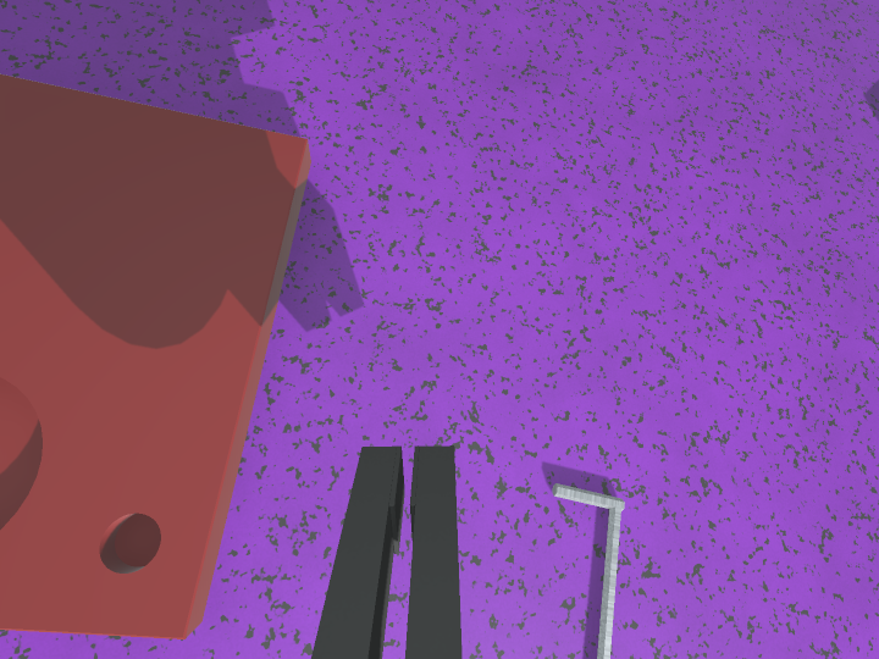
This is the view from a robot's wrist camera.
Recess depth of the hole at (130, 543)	8 millimetres
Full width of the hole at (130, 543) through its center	15 millimetres
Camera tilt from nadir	20 degrees
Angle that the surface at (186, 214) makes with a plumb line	90 degrees
